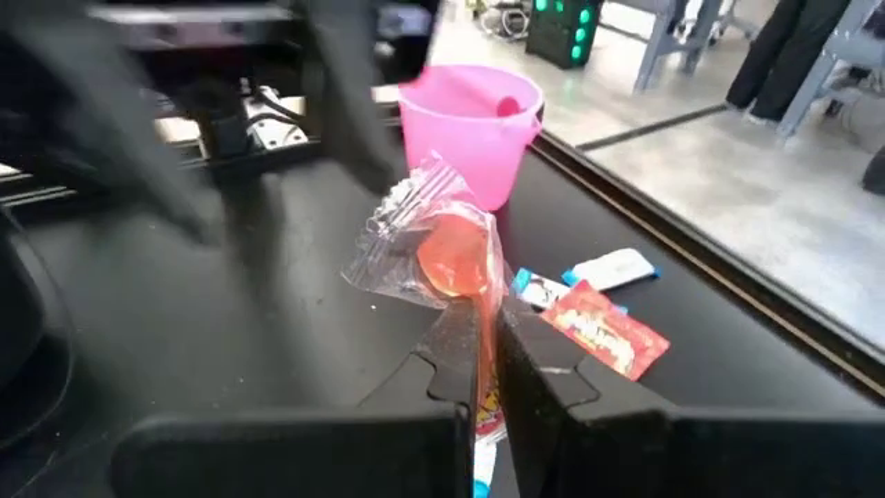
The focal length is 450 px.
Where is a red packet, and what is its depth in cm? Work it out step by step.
Pixel: (625, 345)
Endpoints: (562, 298), (650, 363)
Apparent size = √((650 − 562)² + (363 − 298)²) = 109 px
Actual size ≈ 8.1 cm
Distance from the camera = focal length × actual size / apparent size = 450 × 8.1 / 109 = 33.4 cm
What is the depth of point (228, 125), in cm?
49.6
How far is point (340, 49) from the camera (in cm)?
12.9
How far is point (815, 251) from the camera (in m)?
1.83
